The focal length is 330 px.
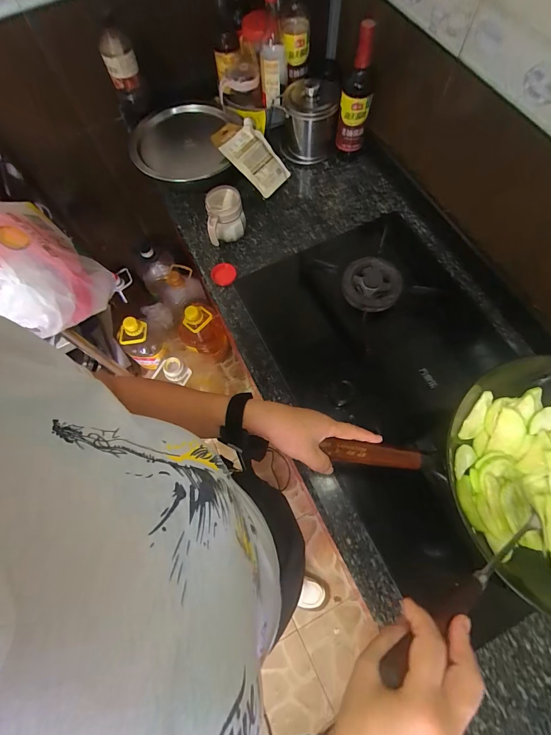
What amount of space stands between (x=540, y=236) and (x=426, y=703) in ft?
2.912

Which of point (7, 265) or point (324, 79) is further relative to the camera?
point (324, 79)

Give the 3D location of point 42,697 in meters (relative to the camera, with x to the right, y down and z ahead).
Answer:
(-0.092, 0.131, 0.132)

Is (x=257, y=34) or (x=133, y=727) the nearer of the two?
(x=133, y=727)

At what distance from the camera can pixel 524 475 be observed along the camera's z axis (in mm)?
523

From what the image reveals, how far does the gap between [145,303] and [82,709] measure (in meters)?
1.460

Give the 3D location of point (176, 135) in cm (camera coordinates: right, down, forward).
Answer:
(-25.3, -59.5, 85.6)

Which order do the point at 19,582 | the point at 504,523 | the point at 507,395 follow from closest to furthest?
1. the point at 19,582
2. the point at 504,523
3. the point at 507,395

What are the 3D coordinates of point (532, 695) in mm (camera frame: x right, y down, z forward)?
(389, 494, 504)

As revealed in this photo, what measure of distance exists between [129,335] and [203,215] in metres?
0.551

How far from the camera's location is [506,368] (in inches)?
19.38

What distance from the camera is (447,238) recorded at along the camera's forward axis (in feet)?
2.607

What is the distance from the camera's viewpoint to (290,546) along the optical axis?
19.44 inches

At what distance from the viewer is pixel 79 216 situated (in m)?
1.352

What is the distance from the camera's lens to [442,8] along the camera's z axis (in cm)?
57.4

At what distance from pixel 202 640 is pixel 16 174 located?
1575 millimetres

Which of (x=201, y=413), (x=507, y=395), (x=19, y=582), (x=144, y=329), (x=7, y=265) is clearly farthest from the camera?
(x=144, y=329)

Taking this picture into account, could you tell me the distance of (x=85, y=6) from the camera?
65.7 cm

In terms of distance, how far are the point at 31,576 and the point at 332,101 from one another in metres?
0.987

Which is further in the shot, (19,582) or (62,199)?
(62,199)

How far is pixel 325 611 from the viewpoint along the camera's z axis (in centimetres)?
116.8

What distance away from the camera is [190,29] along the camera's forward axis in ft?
2.477

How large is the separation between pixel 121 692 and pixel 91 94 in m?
1.185
